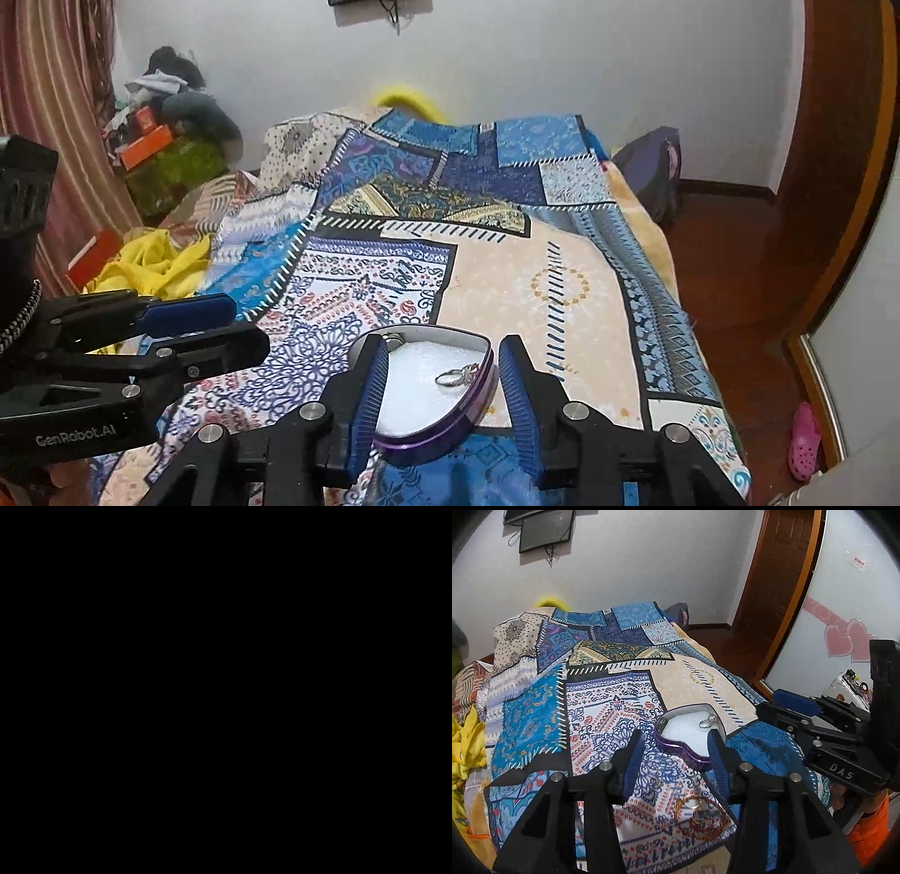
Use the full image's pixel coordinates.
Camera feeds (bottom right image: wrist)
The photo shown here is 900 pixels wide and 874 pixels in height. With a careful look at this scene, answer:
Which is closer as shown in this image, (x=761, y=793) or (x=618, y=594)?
(x=761, y=793)

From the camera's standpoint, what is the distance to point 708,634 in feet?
6.526

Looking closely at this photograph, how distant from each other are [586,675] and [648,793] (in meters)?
0.235

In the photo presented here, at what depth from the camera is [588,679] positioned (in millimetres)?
292

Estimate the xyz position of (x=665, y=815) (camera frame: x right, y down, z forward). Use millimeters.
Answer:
(-13, 148, 165)

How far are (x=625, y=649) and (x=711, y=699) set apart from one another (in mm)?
220

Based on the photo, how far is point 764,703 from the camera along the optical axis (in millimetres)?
140

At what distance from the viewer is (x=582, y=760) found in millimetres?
194

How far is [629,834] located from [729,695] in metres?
0.296

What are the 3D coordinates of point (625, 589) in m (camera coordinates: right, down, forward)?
(-0.432, -0.849, 1.224)

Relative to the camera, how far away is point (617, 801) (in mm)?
64

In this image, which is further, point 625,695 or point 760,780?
point 625,695

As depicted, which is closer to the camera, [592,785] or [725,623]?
[592,785]

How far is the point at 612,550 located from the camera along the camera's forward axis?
3.004 ft

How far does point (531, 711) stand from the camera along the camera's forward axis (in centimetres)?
20.7

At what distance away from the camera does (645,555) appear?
3.521 feet

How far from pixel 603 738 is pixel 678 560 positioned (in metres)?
1.612
